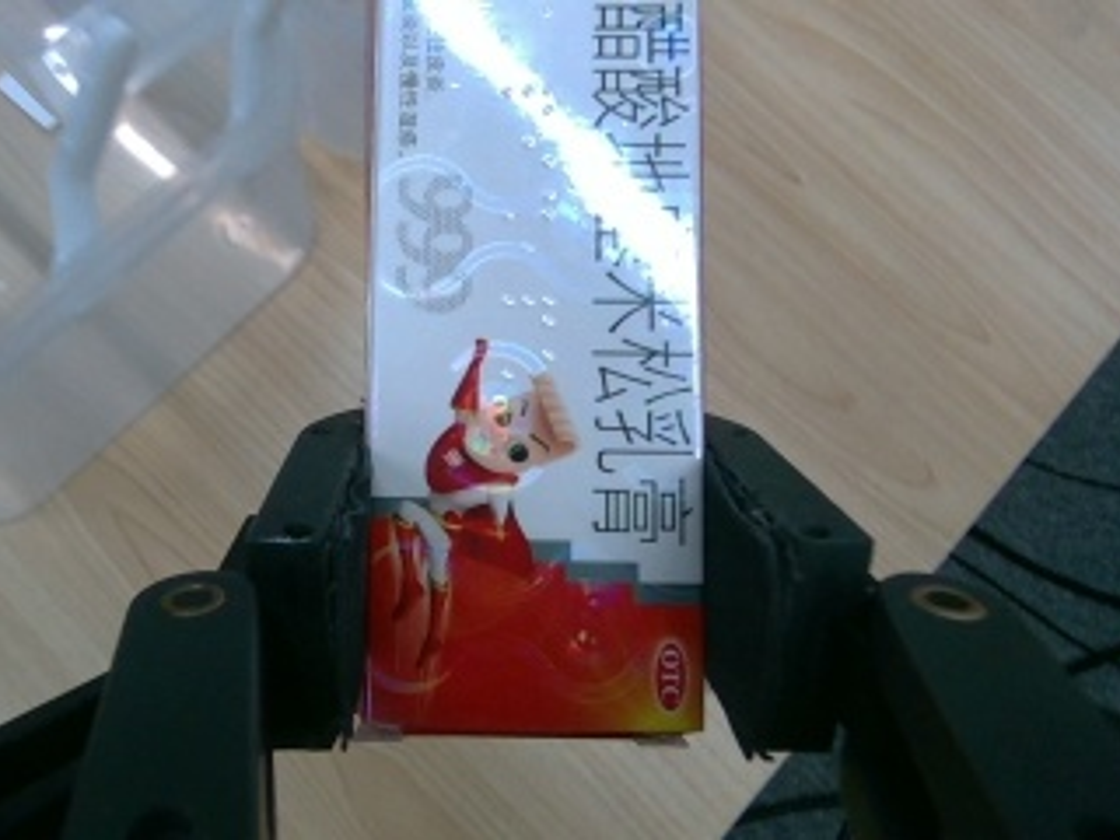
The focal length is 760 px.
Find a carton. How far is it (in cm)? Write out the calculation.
Location: (537, 351)
Opposite edges: (369, 367), (698, 371)
Span in the image = √((698 - 369)² + (371 - 367)²) = 329 px
Actual span ≈ 4.1 cm
Depth = focal length × actual span / span in the image = 760 × 4.1 / 329 = 9.5 cm
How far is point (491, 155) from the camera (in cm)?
9.6
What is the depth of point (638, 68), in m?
0.097
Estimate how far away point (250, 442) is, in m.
0.277
